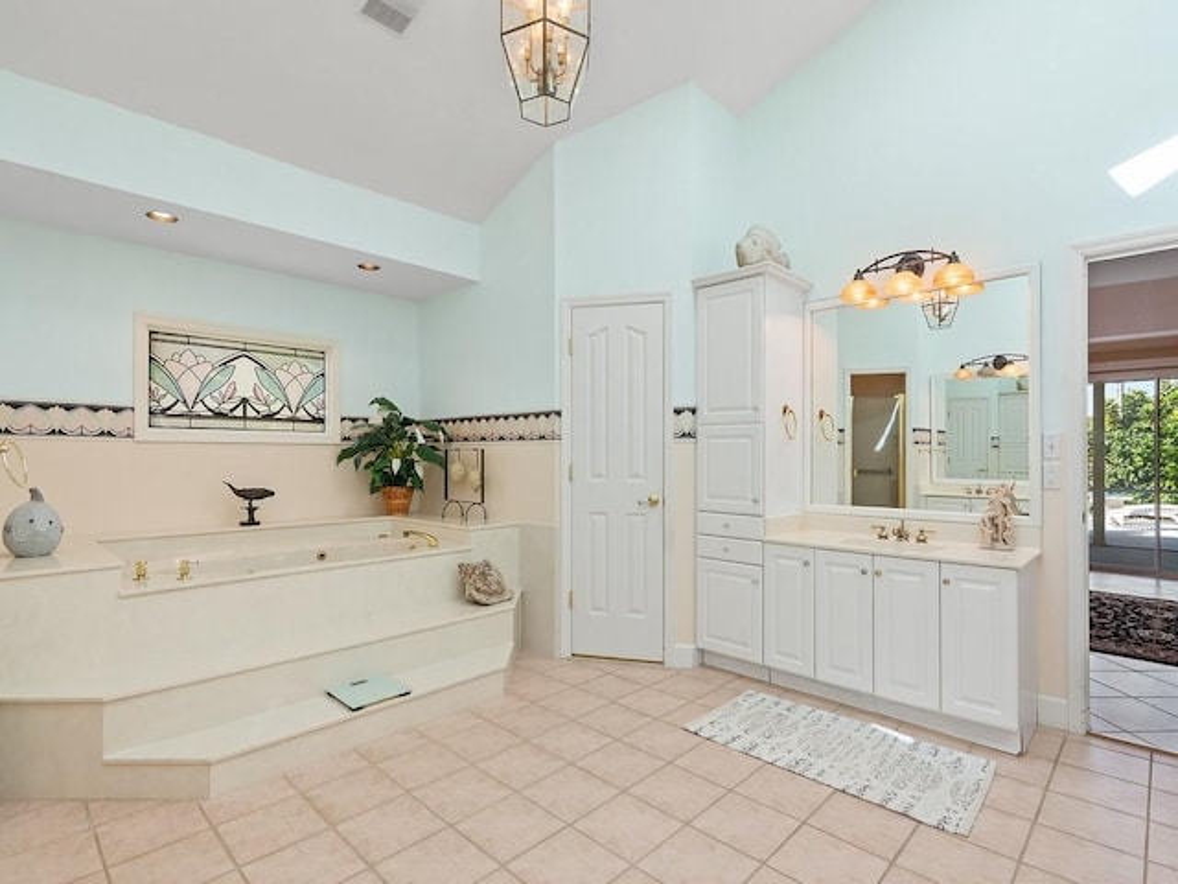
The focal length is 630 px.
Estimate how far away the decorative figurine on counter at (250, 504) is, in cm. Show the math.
Edges: (231, 492), (275, 492)
Physical span ≈ 28.0 cm
Span in pixels = 275 − 231 = 44 px
Depth = focal length × physical span / span in pixels = 630 × 28.0 / 44 = 400.9 cm
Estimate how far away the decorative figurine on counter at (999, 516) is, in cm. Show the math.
Edges: (1004, 483), (996, 549)
Physical span ≈ 31.2 cm
Span in pixels = √((1004 − 996)² + (549 − 483)²) = 66 px
Depth = focal length × physical span / span in pixels = 630 × 31.2 / 66 = 297.8 cm
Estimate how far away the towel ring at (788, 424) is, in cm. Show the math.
Edges: (786, 404), (793, 440)
Physical span ≈ 21.0 cm
Span in pixels = √((793 − 786)² + (440 − 404)²) = 37 px
Depth = focal length × physical span / span in pixels = 630 × 21.0 / 37 = 357.6 cm
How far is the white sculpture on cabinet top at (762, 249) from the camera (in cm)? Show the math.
Edges: (735, 257), (788, 257)
Physical span ≈ 29.7 cm
Span in pixels = 788 − 735 = 53 px
Depth = focal length × physical span / span in pixels = 630 × 29.7 / 53 = 353.0 cm
